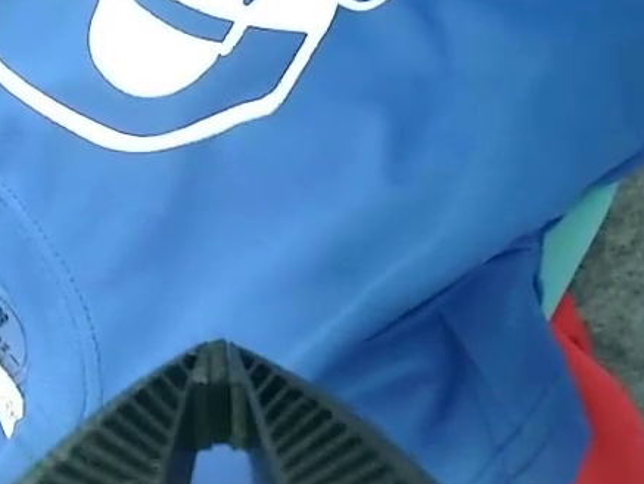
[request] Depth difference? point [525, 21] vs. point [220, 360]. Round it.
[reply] 6 cm
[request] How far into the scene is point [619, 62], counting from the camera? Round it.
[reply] 18 cm
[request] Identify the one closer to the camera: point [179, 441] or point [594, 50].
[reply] point [179, 441]
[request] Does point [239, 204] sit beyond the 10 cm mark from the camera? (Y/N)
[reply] Y
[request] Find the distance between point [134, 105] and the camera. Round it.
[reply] 18 cm
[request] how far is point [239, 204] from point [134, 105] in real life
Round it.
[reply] 4 cm
